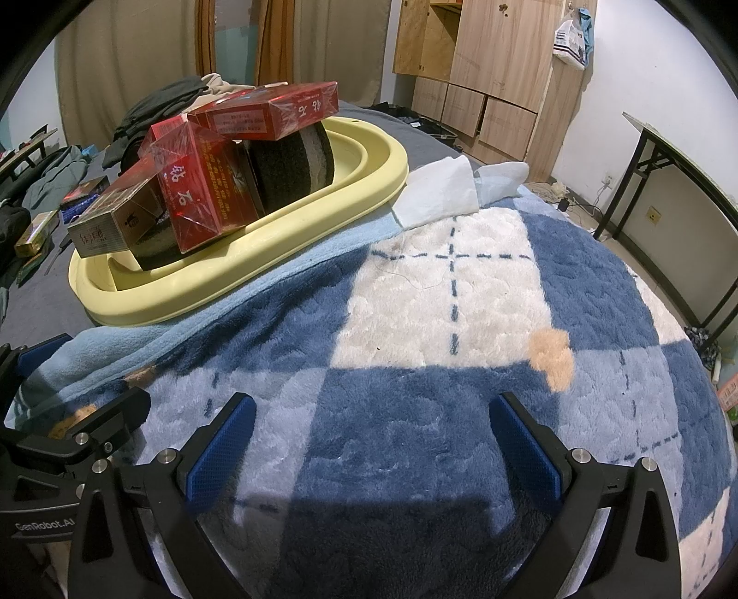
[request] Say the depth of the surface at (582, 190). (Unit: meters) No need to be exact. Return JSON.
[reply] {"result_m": 1.4}
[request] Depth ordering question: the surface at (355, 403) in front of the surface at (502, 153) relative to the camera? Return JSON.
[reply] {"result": true}
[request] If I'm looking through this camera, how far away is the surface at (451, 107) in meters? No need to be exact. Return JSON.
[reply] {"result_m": 1.6}
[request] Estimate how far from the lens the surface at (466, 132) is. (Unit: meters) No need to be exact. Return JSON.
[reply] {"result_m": 1.6}
